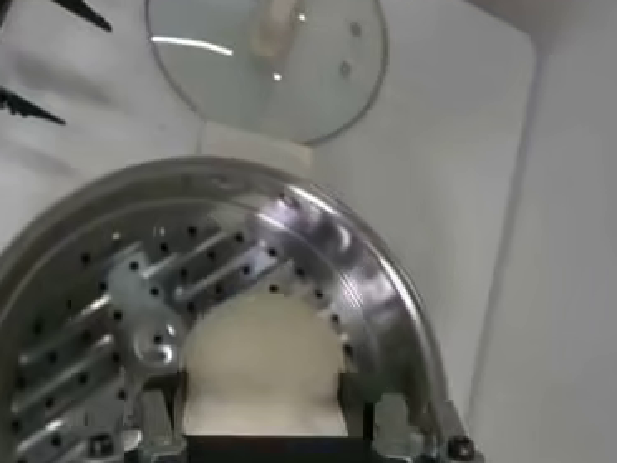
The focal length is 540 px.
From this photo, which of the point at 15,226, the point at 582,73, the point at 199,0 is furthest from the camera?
the point at 582,73

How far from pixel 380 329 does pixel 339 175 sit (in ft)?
0.854

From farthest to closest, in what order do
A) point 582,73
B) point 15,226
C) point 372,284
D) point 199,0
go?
point 582,73, point 199,0, point 15,226, point 372,284

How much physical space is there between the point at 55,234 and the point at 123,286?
0.071m

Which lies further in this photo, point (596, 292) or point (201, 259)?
point (596, 292)

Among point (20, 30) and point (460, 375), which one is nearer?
point (20, 30)

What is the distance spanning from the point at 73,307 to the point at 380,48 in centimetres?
47.0

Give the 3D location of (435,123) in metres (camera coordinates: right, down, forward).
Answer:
(0.144, -0.124, 0.661)

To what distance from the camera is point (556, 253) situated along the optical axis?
59.9 centimetres

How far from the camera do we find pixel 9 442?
310 mm

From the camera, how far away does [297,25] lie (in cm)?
61.8

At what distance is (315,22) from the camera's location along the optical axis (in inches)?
24.95

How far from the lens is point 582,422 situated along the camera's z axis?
481mm

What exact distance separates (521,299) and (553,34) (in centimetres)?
36.5

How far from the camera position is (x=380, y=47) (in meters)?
0.655

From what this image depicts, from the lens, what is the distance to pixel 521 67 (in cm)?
72.6

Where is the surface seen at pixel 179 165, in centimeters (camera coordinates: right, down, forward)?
(-7.7, -3.9, 31.9)

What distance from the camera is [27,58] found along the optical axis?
50.8cm

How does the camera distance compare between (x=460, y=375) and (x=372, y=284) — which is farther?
(x=460, y=375)

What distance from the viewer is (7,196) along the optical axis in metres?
0.472

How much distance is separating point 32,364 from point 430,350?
9.97 inches

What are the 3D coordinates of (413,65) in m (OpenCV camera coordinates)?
(0.121, -0.194, 0.669)

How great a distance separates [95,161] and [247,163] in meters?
0.240
